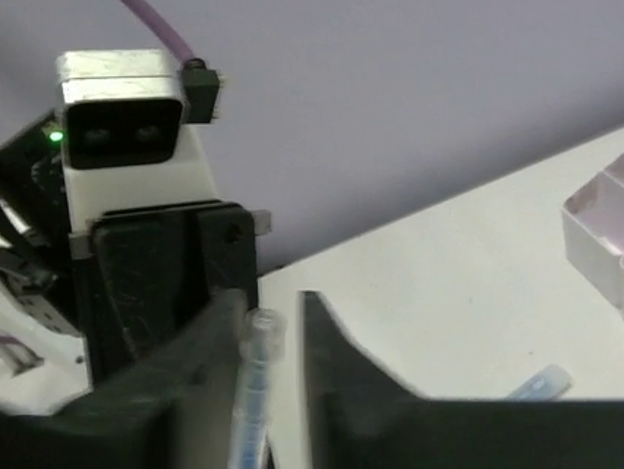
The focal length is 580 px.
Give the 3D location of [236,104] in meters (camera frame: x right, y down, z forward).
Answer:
(-0.089, -0.152, 0.670)

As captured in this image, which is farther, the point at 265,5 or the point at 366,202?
the point at 366,202

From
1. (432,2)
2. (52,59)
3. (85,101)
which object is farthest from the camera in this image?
(432,2)

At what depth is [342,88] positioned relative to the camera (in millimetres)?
689

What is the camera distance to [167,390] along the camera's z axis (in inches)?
3.22

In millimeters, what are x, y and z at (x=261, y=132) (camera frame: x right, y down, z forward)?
(-62, -123, 696)

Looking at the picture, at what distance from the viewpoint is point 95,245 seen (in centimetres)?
20.2

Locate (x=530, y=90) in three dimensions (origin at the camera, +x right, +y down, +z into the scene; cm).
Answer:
(28.5, -18.8, 75.5)

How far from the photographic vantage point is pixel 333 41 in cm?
65.5

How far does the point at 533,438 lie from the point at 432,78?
721 millimetres

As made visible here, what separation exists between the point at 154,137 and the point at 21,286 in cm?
19.3

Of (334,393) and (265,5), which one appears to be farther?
(265,5)

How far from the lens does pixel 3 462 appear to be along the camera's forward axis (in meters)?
0.03

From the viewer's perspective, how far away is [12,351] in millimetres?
750

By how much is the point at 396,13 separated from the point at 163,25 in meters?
0.48

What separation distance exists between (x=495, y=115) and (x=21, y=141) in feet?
2.10

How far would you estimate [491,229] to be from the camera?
0.69 meters

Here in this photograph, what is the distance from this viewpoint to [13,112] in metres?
0.61

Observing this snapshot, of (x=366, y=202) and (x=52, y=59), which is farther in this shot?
(x=366, y=202)

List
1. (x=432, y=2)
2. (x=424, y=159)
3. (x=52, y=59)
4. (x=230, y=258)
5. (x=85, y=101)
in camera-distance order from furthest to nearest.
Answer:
(x=424, y=159)
(x=432, y=2)
(x=52, y=59)
(x=230, y=258)
(x=85, y=101)

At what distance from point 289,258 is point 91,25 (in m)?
0.39

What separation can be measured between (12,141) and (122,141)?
0.277 feet

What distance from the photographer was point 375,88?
0.70 meters
